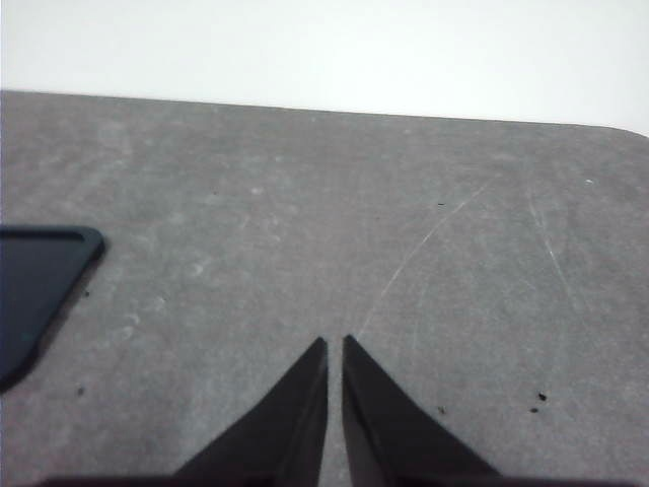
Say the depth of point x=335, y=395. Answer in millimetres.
It's 261 millimetres away.
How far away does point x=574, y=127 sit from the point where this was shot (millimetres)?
Approximately 743 millimetres.
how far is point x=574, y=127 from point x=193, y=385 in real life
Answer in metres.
It comes to 0.725 metres.
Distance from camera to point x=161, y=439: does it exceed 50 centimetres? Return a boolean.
False
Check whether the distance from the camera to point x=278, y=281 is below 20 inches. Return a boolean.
True
